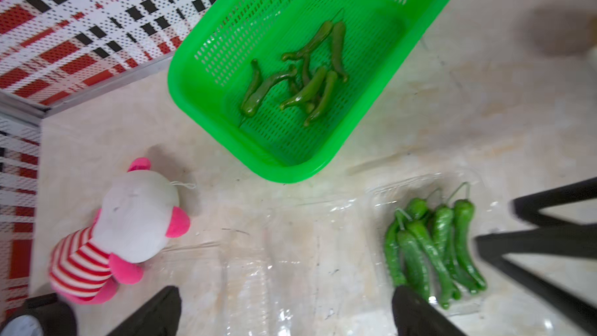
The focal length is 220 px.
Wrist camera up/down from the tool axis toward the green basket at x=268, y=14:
up
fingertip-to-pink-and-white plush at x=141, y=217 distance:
27.1 cm
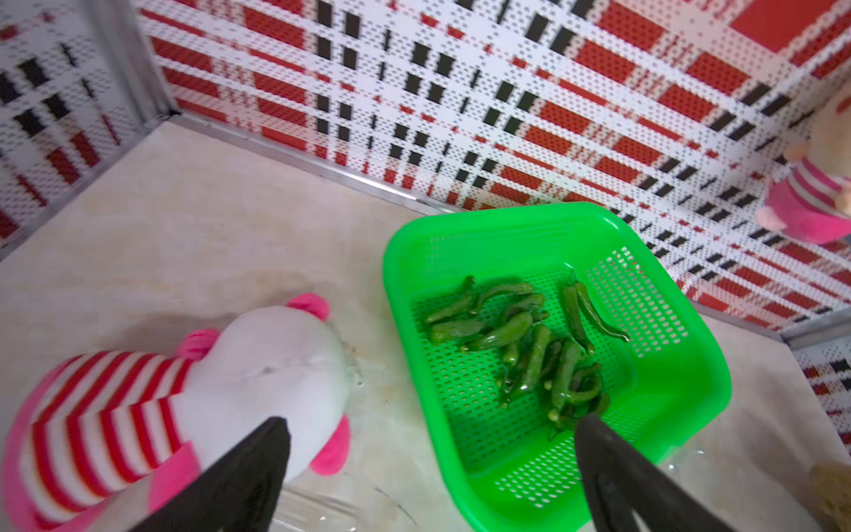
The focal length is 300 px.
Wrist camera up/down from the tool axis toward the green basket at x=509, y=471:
down
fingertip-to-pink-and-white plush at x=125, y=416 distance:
20.3 cm
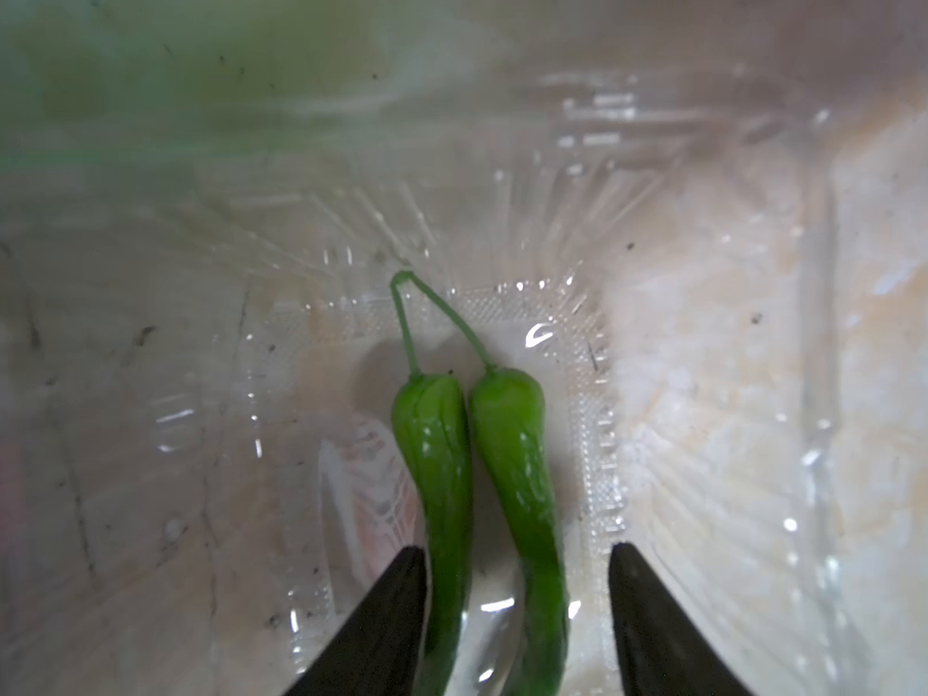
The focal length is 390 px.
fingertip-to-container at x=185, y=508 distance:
8.8 cm
